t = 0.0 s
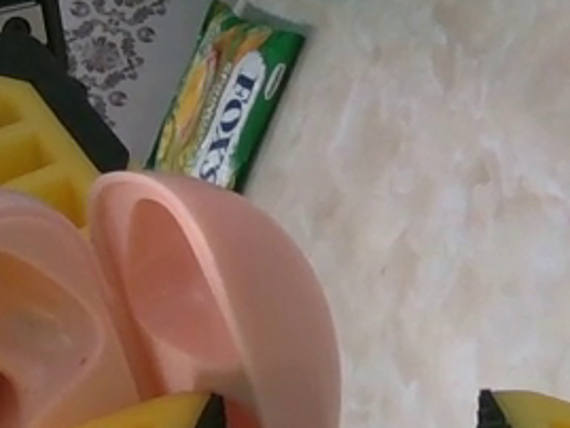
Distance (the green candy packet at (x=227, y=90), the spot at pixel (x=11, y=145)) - 39.4 centimetres
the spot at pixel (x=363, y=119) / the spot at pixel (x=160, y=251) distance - 32.5 centimetres
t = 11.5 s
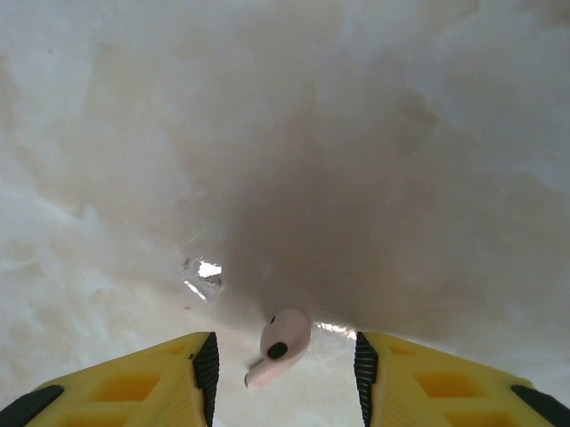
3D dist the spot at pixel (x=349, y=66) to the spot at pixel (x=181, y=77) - 4.5 centimetres
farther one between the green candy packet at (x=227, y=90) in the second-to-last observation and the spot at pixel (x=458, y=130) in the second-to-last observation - the green candy packet at (x=227, y=90) in the second-to-last observation
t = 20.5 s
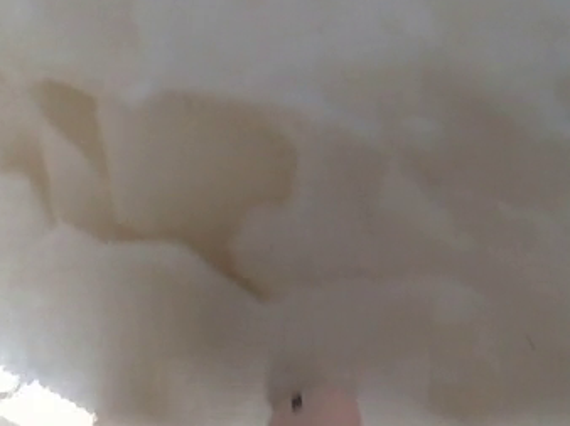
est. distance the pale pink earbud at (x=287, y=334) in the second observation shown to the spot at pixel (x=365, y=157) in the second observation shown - 5.1 centimetres
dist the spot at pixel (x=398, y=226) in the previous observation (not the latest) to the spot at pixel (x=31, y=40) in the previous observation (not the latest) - 11.6 centimetres
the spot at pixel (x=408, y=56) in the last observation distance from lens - 9.8 centimetres
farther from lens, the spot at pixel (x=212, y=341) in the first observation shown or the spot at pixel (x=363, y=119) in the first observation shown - the spot at pixel (x=363, y=119) in the first observation shown
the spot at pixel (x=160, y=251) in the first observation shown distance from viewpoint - 9.3 centimetres
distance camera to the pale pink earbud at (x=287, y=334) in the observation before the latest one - 9.4 centimetres
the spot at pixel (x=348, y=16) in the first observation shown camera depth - 45.6 centimetres
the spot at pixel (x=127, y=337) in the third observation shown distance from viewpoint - 10.5 centimetres
